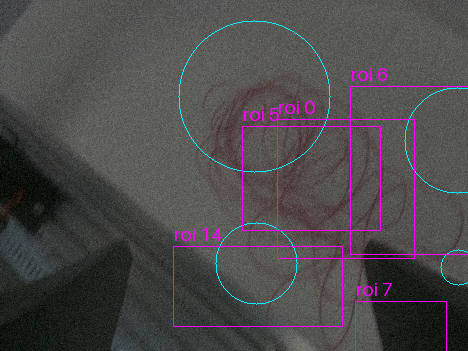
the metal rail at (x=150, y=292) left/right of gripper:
left
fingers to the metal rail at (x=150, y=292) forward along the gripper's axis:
136 millimeters
